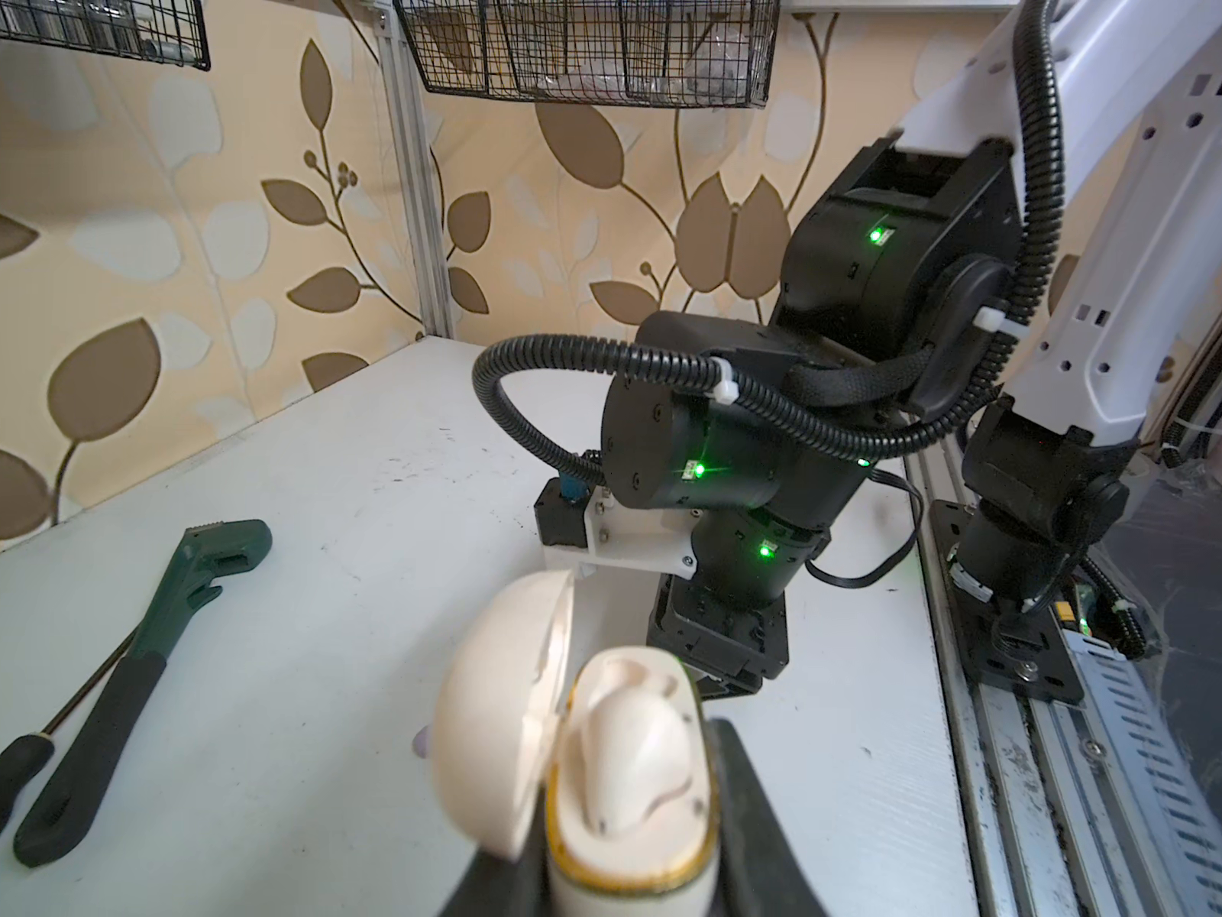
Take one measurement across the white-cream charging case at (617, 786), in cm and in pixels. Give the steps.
Physical size ≈ 4.5 cm
Edges: (456, 651), (717, 870)
Size in the image = √((717 − 456)² + (870 − 651)²) = 341 px
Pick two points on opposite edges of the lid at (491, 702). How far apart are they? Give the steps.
Physical size ≈ 1.8 cm
Edges: (440, 689), (558, 720)
Size in the image = √((558 − 440)² + (720 − 689)²) = 122 px
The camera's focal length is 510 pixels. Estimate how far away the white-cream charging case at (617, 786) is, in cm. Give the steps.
Depth = focal length × physical size ÷ size in the image = 510 × 4.5 ÷ 341 = 6.7 cm
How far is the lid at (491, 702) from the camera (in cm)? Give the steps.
Depth = focal length × physical size ÷ size in the image = 510 × 1.8 ÷ 122 = 7.5 cm
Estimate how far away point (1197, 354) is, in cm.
55.1
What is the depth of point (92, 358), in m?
0.459
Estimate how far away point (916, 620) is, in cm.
39.1
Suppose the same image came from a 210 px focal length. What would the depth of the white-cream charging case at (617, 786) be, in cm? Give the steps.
Depth = focal length × physical size ÷ size in the image = 210 × 4.5 ÷ 341 = 2.8 cm
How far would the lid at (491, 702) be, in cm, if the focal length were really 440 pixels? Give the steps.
Depth = focal length × physical size ÷ size in the image = 440 × 1.8 ÷ 122 = 6.5 cm
